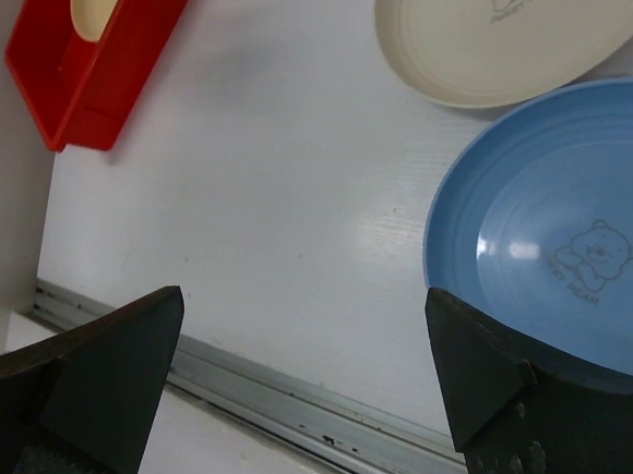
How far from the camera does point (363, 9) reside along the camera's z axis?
1.238 feet

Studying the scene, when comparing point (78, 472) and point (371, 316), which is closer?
point (78, 472)

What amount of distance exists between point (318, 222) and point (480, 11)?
0.678 feet

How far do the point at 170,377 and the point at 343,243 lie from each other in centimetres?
27.9

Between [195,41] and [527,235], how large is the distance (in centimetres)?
44.0

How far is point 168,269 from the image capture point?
0.505m

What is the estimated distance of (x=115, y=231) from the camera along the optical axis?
585 millimetres

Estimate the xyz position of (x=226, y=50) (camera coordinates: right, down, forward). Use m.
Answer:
(-0.101, -0.210, 0.483)

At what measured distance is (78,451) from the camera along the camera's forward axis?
0.086m

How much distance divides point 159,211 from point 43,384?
1.565 feet

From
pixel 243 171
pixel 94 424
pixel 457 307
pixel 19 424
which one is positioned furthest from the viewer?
pixel 243 171

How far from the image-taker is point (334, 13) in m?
0.396

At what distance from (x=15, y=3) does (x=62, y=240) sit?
15.89 inches

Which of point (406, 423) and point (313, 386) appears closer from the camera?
point (406, 423)

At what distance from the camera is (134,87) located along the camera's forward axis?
1.860 ft

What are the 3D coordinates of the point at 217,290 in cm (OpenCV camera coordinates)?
(-10.4, 5.6, 45.1)

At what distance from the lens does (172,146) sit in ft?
1.717

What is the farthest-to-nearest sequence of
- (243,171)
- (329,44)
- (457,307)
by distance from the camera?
(243,171) > (329,44) > (457,307)

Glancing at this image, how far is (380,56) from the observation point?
36.3 centimetres

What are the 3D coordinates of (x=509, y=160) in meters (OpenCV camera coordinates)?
(0.129, -0.051, 0.286)

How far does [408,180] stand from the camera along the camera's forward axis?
33.5 cm

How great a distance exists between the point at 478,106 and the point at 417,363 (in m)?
0.188
